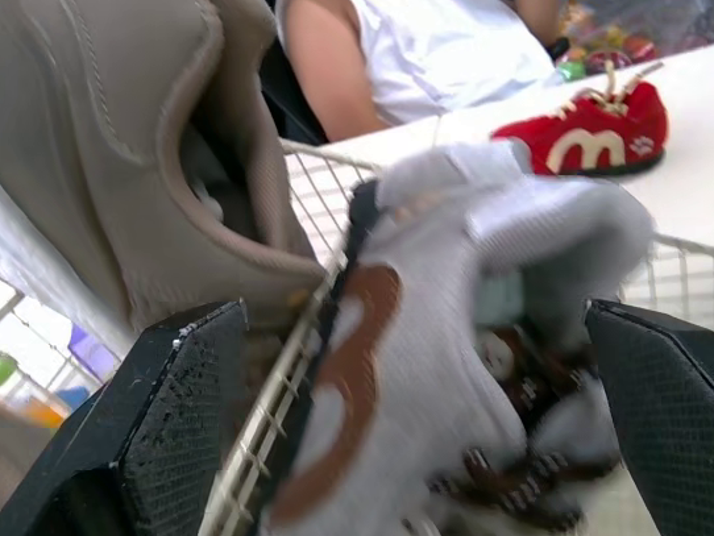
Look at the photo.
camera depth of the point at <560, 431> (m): 0.108
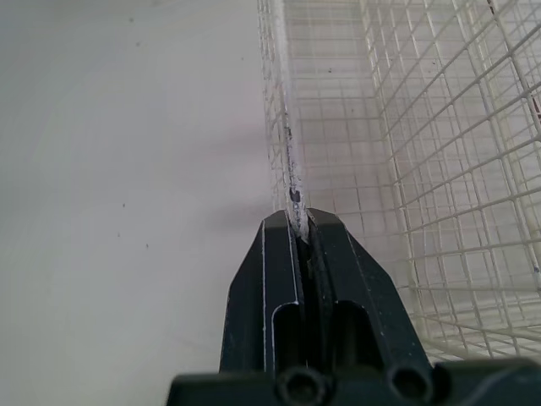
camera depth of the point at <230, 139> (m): 0.204
